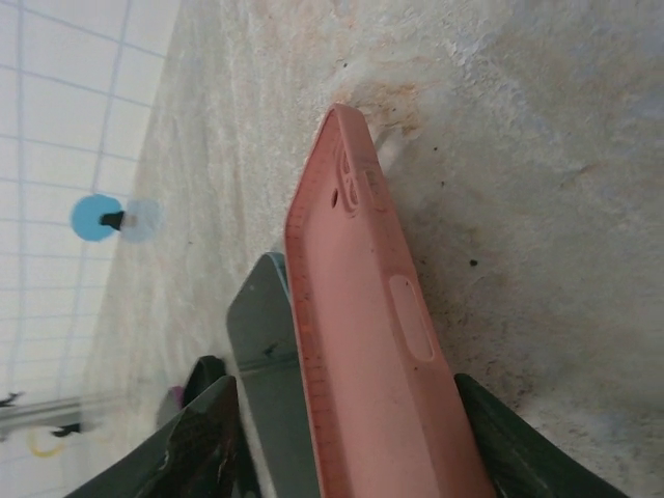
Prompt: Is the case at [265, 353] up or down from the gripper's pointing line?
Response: Move the gripper down.

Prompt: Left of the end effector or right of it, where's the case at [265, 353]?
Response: Pretty sure it's left.

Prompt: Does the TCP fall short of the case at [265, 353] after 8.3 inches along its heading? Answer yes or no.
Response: no

